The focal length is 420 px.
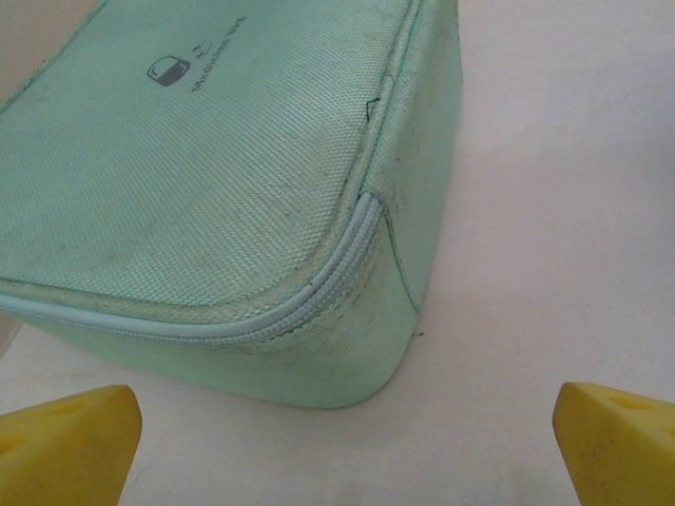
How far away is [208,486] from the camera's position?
0.176m

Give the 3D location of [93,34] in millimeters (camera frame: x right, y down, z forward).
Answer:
(-151, -133, 252)

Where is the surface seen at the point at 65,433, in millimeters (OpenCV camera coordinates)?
(-48, 32, 72)

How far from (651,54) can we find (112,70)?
307 millimetres

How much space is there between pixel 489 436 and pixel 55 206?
0.625 feet

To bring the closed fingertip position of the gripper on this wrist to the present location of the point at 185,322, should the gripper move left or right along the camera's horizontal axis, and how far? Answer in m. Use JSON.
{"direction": "left", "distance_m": 0.044}

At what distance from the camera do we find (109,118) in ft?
0.621

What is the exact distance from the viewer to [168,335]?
0.385 feet

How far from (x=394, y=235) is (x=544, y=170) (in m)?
0.124

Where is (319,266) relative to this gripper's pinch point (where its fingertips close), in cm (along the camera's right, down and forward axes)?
(-0.7, -3.1, 1.8)

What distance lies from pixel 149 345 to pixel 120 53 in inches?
6.80

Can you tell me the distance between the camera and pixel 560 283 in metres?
0.183

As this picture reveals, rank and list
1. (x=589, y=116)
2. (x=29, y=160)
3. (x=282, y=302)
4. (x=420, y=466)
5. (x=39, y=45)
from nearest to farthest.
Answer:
(x=282, y=302) < (x=420, y=466) < (x=29, y=160) < (x=589, y=116) < (x=39, y=45)

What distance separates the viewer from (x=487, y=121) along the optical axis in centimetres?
24.9

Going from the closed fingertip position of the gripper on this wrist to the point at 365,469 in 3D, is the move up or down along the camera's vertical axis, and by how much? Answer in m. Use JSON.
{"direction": "down", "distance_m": 0.052}

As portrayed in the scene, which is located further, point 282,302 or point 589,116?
point 589,116

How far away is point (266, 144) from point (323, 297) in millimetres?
62

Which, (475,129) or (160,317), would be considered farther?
(475,129)

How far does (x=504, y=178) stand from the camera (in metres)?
0.223

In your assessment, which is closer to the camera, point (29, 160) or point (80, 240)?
point (80, 240)

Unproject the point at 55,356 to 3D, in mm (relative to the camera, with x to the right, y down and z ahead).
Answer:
(-165, 62, 240)

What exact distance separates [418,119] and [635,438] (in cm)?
12.3

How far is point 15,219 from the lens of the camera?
0.534 feet

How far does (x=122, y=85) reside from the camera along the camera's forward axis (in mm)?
204

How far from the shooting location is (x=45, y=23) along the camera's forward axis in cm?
33.3

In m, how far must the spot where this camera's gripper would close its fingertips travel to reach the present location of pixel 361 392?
0.078

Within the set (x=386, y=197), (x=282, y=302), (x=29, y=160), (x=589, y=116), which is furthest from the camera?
(x=589, y=116)
